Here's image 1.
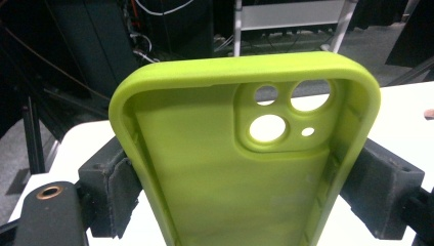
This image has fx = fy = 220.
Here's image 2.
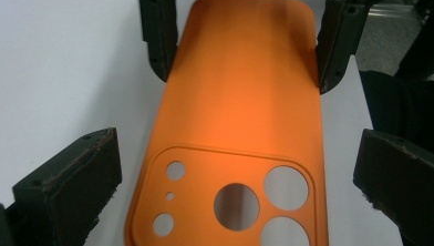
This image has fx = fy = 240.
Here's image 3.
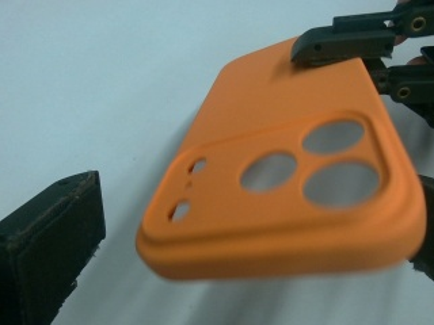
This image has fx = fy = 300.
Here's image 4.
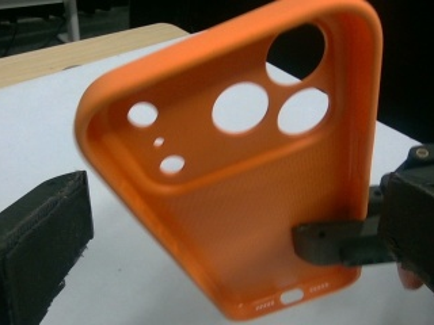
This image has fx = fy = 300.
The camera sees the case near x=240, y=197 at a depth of 11 cm.
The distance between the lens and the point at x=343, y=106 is 10 cm.
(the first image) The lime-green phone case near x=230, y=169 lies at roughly 8 cm from the camera.
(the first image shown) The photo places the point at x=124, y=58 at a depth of 105 cm.
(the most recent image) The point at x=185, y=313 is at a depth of 19 cm.
